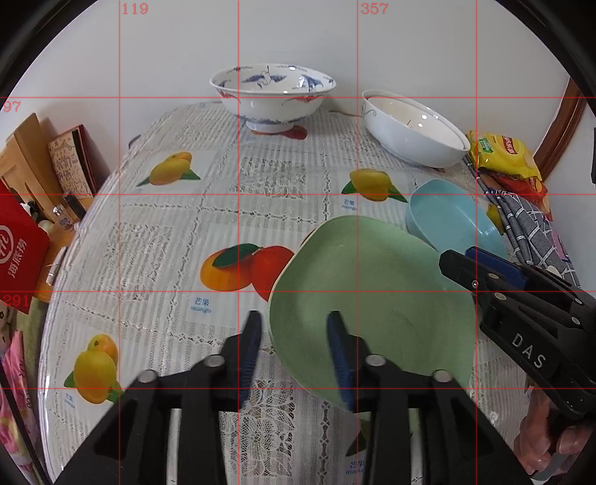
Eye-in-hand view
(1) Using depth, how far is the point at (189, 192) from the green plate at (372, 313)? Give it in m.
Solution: 0.214 metres.
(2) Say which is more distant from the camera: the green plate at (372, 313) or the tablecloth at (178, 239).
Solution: The tablecloth.
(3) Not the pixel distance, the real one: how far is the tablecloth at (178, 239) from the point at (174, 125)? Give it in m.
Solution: 0.254 metres.
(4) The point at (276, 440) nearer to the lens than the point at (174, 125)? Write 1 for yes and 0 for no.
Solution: 1
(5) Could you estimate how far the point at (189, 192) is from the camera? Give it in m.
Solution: 0.222 metres.
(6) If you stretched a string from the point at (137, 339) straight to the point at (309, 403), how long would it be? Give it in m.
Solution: 0.141 metres.
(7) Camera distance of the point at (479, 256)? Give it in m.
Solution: 0.136 metres.
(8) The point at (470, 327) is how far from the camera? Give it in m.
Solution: 0.132 metres.
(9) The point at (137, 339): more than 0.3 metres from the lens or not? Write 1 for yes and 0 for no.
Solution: 0
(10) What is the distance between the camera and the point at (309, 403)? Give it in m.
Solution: 0.138 metres.
